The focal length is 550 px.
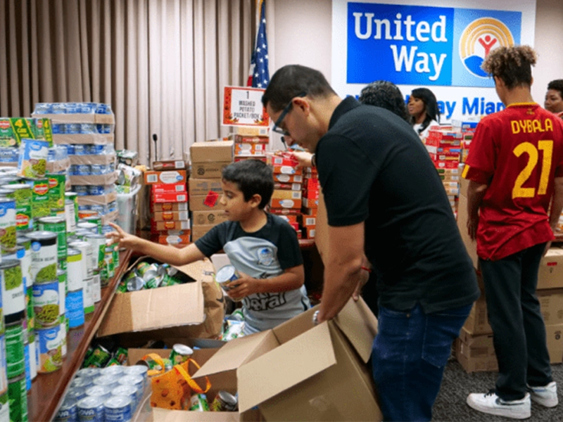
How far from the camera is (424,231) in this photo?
1.30 meters

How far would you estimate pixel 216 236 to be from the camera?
207 cm

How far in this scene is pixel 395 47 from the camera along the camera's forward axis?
18.5 ft

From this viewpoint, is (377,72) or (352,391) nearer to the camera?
(352,391)

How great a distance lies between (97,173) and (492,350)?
2.33m

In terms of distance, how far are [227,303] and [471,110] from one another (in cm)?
392

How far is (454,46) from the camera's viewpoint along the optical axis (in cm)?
581

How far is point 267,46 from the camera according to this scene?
5.16m

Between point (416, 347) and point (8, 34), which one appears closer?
point (416, 347)

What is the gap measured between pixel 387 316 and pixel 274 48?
438 centimetres

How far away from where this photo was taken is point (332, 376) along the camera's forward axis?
4.21 feet

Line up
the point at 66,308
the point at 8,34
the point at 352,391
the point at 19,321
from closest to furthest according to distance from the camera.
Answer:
the point at 19,321
the point at 352,391
the point at 66,308
the point at 8,34

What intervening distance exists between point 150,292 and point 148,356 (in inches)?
17.5

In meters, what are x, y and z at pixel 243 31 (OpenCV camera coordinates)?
(-0.36, -1.71, 5.24)

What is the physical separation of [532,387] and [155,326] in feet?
6.09

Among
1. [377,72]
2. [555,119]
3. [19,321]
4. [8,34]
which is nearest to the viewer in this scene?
[19,321]

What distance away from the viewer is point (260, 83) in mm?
5031

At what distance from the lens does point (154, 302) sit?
2422 millimetres

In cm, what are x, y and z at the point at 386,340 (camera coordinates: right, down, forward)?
(26, 32, 134)

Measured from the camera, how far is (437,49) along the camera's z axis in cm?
575

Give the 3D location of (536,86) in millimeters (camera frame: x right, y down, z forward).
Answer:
(2898, -1419, 6258)

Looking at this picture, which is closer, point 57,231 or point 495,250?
point 57,231

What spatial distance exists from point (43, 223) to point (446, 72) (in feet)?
17.1
